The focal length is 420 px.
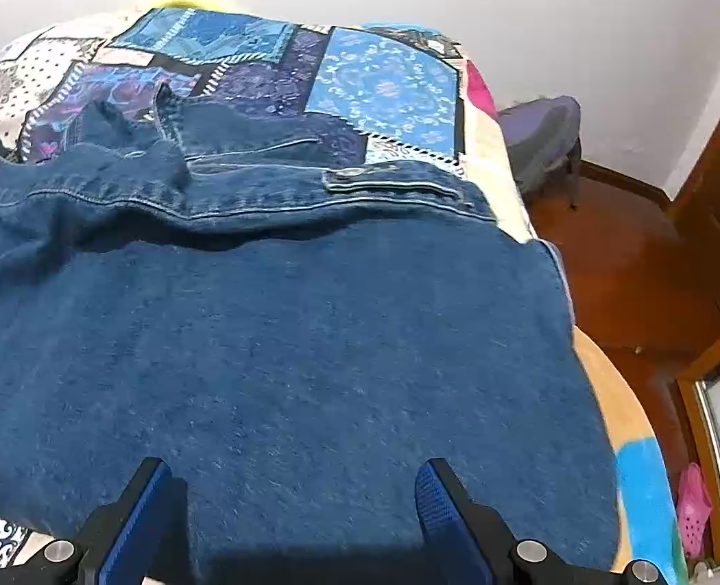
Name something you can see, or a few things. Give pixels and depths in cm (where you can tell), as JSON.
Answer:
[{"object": "denim jacket", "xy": [221, 345]}, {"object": "patchwork quilt", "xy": [372, 78], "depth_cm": 52.4}]

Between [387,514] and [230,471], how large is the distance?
0.175 feet

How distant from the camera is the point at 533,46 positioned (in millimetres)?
1201

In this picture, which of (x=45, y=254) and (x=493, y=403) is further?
(x=45, y=254)

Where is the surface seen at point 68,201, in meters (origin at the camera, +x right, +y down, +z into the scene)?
(-0.151, -0.055, 0.184)

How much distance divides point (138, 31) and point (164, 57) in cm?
10.0

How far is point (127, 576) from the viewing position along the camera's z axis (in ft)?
0.20

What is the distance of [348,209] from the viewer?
0.692ft

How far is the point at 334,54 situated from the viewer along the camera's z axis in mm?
516

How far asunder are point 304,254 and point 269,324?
0.04 meters

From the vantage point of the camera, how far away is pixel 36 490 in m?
0.11

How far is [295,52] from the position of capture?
498 millimetres

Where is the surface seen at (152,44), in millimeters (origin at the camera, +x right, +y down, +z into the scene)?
(-269, -370, 476)

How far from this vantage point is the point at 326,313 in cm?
17.6

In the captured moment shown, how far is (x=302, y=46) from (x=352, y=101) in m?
0.11

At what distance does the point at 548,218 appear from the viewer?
4.325 ft

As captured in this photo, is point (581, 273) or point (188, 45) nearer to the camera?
point (188, 45)

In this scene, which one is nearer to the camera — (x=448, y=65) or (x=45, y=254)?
(x=45, y=254)
